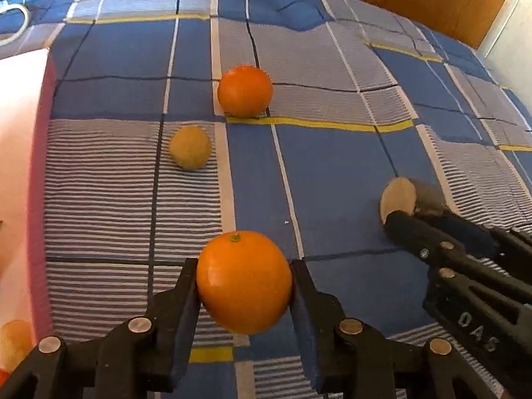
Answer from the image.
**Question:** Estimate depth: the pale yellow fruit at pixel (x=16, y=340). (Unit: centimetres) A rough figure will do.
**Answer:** 9 cm

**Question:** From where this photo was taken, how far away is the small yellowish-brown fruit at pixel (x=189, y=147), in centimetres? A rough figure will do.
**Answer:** 17 cm

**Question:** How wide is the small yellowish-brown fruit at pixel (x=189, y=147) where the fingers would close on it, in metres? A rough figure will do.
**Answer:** 0.03 m

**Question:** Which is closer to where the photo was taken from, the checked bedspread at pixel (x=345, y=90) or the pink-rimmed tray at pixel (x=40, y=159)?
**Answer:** The pink-rimmed tray

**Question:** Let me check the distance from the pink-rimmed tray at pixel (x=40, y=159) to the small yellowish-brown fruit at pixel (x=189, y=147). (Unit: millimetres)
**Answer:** 94 mm

